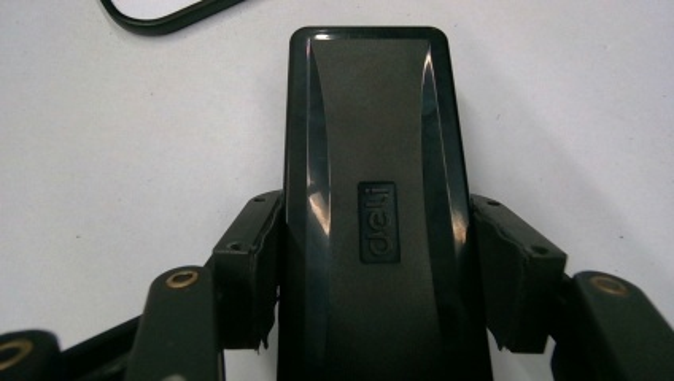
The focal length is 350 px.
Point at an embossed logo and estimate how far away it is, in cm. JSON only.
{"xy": [377, 203], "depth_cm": 7.9}
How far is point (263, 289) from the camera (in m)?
0.071
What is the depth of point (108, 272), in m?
0.110
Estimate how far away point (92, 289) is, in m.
0.109
